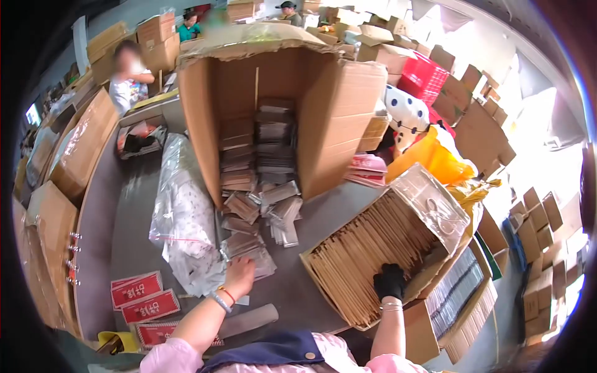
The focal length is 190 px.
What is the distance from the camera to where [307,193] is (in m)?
0.61

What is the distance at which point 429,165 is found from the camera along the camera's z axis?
26.98 inches

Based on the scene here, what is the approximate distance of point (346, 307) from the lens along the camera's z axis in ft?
1.47

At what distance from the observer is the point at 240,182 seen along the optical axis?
62.5 centimetres

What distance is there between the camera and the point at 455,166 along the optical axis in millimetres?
607

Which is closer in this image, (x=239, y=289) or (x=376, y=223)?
(x=239, y=289)

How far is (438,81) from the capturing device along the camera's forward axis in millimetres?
1540

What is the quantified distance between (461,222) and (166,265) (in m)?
0.93

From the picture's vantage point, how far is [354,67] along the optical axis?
0.29 m

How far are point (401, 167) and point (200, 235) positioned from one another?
88.6cm

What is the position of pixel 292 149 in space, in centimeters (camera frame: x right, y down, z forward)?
(-4.3, -15.0, 67.6)

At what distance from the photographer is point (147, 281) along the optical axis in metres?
0.46

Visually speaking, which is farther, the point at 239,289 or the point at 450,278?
the point at 450,278

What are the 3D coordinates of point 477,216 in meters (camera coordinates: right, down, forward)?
(0.780, 0.114, 0.591)

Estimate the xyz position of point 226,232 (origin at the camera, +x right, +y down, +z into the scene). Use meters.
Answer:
(-0.250, 0.130, 0.566)

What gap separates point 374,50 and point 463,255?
1813mm

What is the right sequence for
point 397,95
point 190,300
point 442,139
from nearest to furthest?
point 190,300 → point 442,139 → point 397,95

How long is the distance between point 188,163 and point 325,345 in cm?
58.7

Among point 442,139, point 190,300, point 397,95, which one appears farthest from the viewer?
point 397,95

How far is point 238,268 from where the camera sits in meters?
0.44

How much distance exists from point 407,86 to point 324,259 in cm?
209.1

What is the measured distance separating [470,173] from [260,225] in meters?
0.99
